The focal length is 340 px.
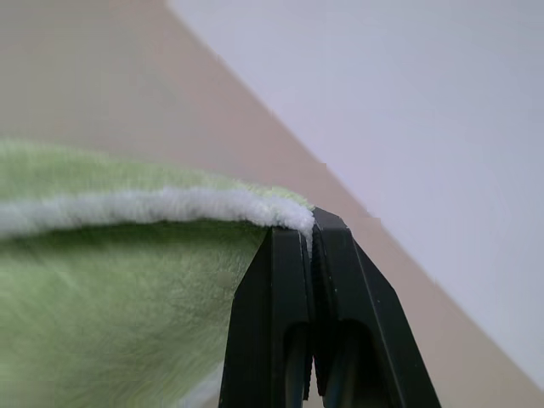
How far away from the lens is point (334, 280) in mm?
66

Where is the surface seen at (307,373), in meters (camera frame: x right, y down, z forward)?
(0.008, 0.033, 0.065)

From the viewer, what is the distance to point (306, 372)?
6.5 cm

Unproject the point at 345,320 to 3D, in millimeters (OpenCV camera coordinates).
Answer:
(14, 21, 60)

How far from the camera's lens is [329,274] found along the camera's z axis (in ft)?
0.22

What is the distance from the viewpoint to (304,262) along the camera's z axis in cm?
7.8

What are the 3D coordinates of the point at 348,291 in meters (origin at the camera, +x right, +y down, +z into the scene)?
(0.016, 0.017, 0.065)

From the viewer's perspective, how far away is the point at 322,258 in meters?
0.07

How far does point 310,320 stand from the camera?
0.06m

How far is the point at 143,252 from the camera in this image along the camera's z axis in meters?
0.09

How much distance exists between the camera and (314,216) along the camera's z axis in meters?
0.08

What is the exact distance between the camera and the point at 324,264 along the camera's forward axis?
0.07 meters
